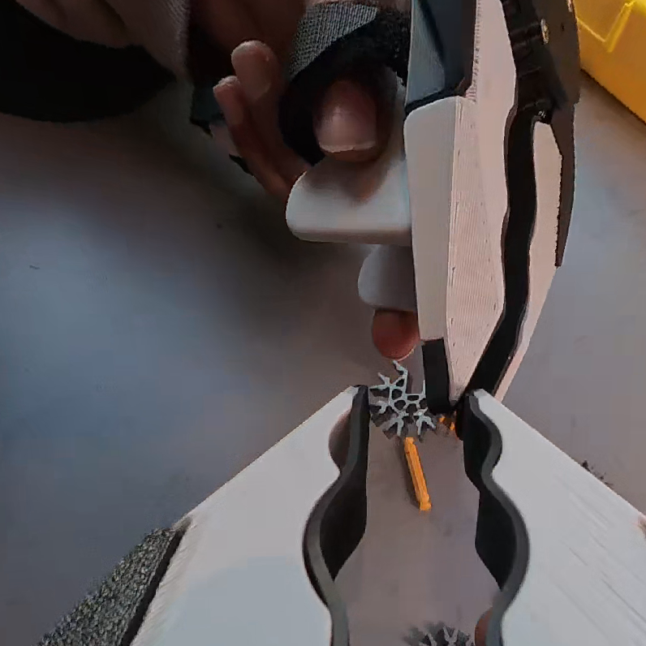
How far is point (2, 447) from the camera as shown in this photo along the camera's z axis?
197 mm

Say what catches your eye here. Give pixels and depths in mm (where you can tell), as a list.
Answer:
- small grey snowflake connector (397, 406)
- short orange rod (415, 473): 200 mm

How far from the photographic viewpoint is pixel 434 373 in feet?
0.458

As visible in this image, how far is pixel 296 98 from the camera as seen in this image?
0.184 metres

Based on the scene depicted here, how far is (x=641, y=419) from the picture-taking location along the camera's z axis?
232mm

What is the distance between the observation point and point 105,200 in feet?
0.880

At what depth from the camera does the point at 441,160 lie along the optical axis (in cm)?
14.6
